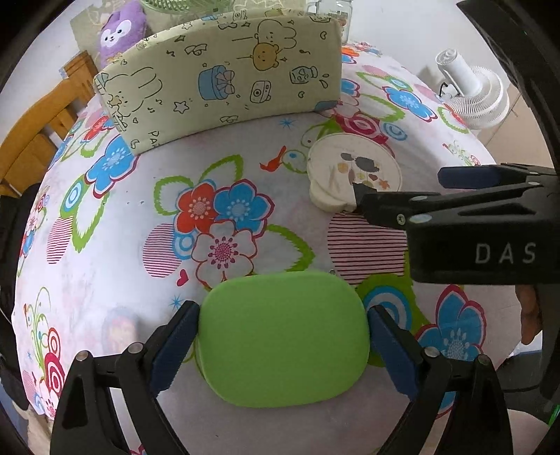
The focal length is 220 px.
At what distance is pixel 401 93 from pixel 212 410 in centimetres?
39.4

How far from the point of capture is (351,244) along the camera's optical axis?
12.9 centimetres

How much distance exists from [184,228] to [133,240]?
0.143 ft

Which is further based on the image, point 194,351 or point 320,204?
point 320,204

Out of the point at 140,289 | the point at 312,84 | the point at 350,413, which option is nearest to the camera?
the point at 350,413

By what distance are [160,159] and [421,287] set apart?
229 millimetres

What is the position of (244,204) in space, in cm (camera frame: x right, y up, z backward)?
(-2.5, 2.6, -14.0)

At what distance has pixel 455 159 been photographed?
16.6cm

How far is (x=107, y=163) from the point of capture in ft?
0.531

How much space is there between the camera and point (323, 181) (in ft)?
0.447

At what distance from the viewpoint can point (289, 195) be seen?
0.142 m

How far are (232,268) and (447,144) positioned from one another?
263 millimetres

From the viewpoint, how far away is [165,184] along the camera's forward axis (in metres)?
0.147

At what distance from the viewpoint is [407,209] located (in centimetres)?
7.9

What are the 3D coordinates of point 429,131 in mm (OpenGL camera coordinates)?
(173, 133, -182)

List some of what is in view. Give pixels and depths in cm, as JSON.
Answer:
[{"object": "flower-printed white tablecloth", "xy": [104, 245], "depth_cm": 12.8}]

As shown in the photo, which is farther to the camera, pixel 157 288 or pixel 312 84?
pixel 312 84

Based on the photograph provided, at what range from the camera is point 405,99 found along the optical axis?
0.208 m
